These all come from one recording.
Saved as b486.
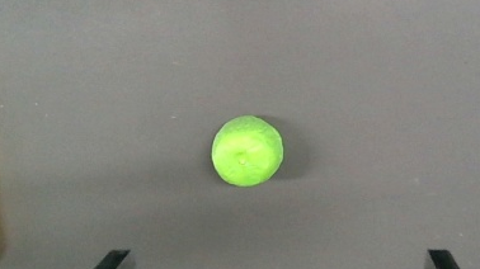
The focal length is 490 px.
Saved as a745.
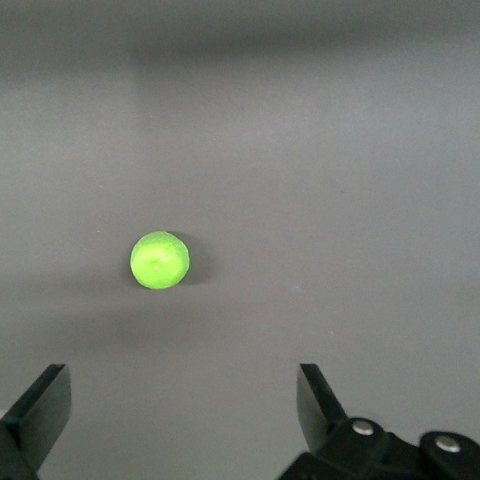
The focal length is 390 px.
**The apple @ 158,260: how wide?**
roughly 3.1 inches

